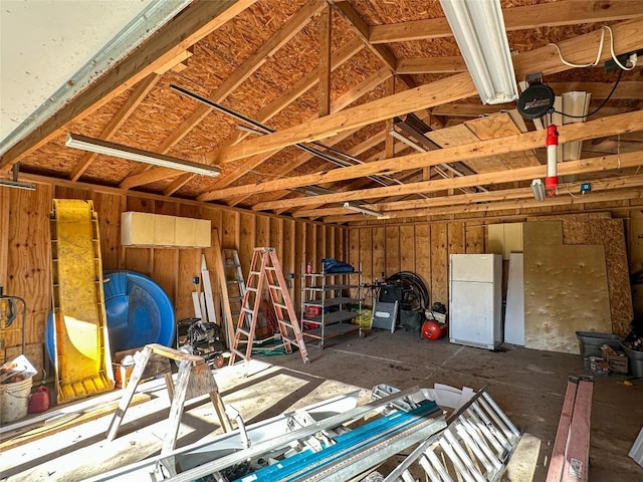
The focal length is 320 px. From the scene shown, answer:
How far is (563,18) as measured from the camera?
1.97m

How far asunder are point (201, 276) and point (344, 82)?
3.83m

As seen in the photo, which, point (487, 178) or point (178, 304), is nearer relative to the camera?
point (487, 178)

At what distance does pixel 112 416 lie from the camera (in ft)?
10.6

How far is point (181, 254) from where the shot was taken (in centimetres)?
521

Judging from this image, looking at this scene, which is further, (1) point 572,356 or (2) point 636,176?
(1) point 572,356

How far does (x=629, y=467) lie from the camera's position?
2480mm

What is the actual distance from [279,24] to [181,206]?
11.7 ft

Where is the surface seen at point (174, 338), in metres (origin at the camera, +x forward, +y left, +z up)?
(4.82, 2.20, -1.47)

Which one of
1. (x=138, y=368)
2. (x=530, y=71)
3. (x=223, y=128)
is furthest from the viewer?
(x=223, y=128)

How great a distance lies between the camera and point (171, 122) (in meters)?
3.43

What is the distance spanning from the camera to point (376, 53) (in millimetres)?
2809

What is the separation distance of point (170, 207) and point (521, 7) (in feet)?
16.3

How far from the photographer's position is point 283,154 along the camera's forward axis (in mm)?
4543

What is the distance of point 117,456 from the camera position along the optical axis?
255cm

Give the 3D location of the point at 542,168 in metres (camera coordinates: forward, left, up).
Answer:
(3.56, -2.44, 0.81)

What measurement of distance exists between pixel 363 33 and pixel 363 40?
0.07 m

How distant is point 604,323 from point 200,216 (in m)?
7.10

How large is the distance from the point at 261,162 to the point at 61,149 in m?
2.17

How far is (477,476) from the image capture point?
6.91ft

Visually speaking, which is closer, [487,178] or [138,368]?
[138,368]

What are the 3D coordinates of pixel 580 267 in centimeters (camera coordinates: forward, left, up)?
(573, -460, -47)

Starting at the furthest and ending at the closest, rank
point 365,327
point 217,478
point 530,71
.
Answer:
1. point 365,327
2. point 530,71
3. point 217,478
